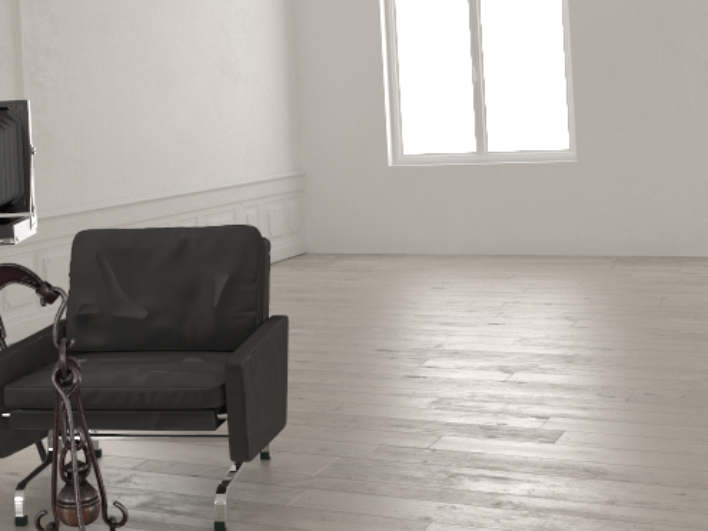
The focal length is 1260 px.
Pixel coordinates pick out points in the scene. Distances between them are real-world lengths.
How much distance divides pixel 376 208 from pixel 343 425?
6450mm

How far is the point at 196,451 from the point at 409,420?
1.02 m

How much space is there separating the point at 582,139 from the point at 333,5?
8.71 feet

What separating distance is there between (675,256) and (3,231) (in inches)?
292

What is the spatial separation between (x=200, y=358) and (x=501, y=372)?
2473mm

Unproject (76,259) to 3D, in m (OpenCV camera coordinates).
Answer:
(-1.14, -0.02, 5.19)

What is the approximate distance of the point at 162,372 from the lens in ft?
14.6

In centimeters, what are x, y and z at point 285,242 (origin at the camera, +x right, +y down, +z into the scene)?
(-65, -21, 1199)

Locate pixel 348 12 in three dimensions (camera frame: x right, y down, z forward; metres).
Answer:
(-0.04, -2.41, 11.97)

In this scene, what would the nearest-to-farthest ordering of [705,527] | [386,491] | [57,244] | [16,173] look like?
[705,527], [386,491], [16,173], [57,244]

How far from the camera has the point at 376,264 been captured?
11404 mm

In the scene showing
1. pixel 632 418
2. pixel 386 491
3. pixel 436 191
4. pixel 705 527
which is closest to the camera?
pixel 705 527

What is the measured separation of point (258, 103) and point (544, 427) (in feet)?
20.8

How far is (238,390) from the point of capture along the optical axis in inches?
171

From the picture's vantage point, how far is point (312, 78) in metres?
12.2

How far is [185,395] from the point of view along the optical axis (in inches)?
171

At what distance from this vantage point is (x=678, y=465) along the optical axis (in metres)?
5.11

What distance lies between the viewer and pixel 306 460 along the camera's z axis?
5287 millimetres

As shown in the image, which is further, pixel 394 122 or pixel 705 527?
pixel 394 122

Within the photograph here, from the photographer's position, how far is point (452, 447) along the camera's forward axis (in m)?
5.43

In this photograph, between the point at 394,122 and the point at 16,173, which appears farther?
the point at 394,122

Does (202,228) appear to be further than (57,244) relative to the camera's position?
No

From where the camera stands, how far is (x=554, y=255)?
37.9 feet
